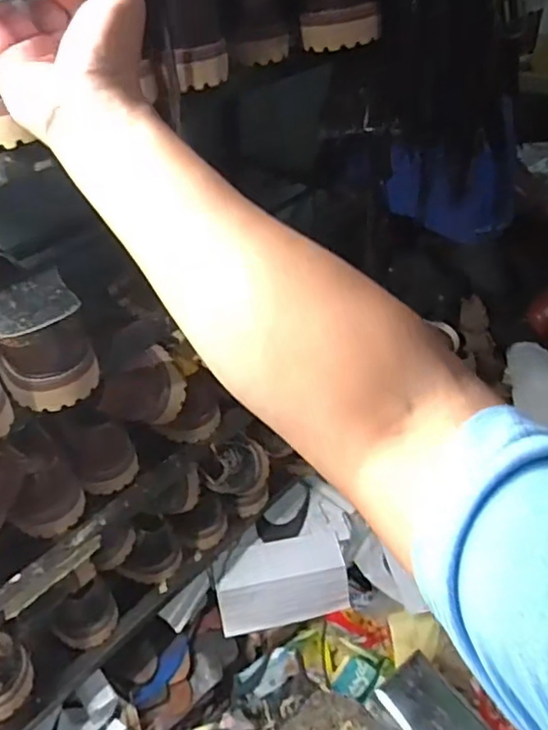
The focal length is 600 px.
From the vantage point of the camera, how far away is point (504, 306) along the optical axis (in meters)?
1.079

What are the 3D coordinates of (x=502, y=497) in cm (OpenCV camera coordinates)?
(8.3, 4.8, 23.3)

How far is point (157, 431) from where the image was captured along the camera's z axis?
80.4cm

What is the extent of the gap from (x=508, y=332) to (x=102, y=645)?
2.711 feet

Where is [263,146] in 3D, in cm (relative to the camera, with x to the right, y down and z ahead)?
(-1.8, -36.7, 97.3)

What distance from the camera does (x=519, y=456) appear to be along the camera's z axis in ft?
0.779

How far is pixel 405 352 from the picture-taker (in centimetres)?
27.6

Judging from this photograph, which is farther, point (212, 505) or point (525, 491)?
point (212, 505)

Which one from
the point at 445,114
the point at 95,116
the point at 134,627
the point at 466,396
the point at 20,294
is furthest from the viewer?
the point at 134,627

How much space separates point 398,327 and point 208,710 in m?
0.970

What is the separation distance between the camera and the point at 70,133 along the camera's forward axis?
31.5 cm

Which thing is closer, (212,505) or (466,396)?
(466,396)

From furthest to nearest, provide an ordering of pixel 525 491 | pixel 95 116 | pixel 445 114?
pixel 445 114, pixel 95 116, pixel 525 491

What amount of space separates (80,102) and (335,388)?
209 mm

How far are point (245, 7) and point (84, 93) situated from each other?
323 millimetres

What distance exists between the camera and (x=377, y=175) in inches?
33.21

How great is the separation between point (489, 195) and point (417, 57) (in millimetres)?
217

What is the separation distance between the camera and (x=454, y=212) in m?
0.786

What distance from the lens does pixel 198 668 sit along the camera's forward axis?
0.990 metres

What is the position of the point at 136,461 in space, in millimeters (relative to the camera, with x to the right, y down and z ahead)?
(-185, 127, 795)

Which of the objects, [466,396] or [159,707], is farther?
[159,707]

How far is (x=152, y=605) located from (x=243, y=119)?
78.7cm

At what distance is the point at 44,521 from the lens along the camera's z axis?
706 millimetres
